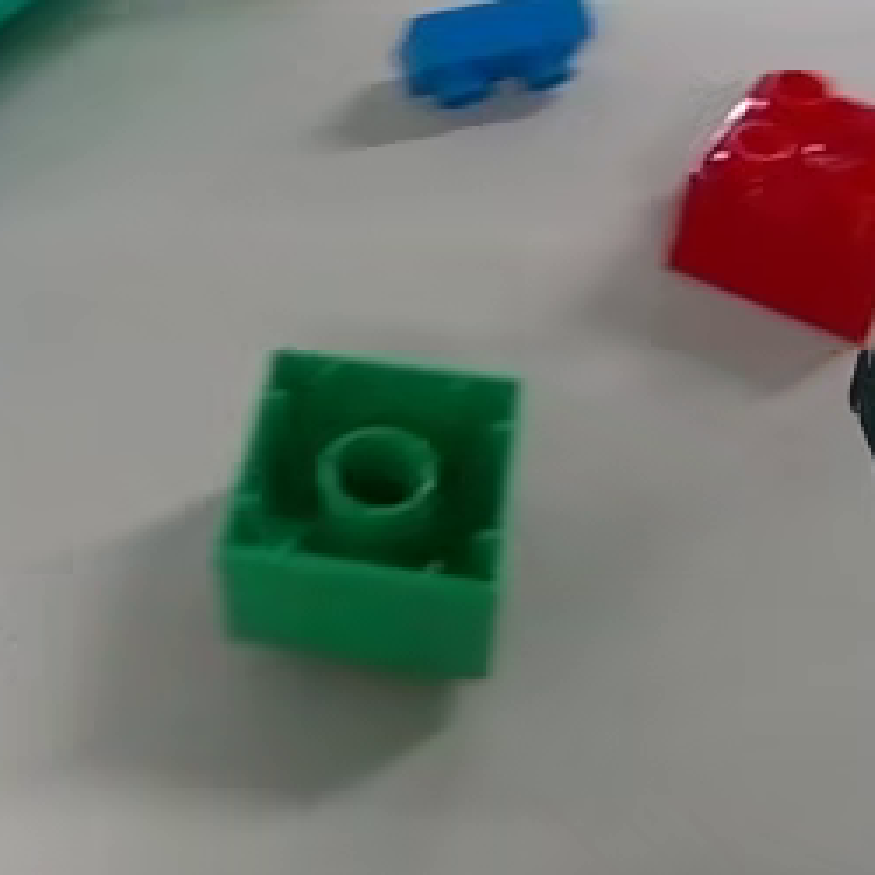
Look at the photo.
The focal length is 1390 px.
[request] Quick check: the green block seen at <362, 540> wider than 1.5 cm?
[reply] Yes
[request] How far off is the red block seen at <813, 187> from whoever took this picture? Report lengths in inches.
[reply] 7.9 in
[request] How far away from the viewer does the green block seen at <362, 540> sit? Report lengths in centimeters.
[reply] 16.3 cm
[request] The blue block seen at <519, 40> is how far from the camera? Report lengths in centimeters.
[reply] 24.2 cm
